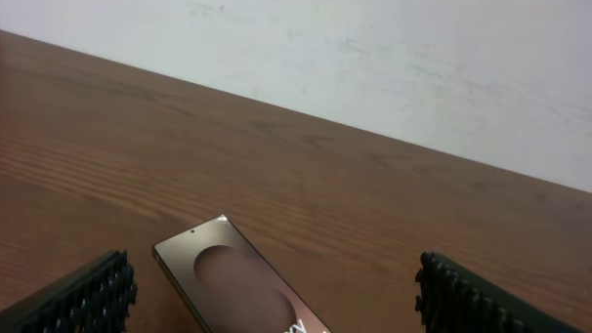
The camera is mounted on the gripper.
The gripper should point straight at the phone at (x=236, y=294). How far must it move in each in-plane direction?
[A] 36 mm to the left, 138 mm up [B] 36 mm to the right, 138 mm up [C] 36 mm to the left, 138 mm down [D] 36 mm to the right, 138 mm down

C

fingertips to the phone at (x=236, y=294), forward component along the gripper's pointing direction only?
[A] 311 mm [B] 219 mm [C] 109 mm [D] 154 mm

C

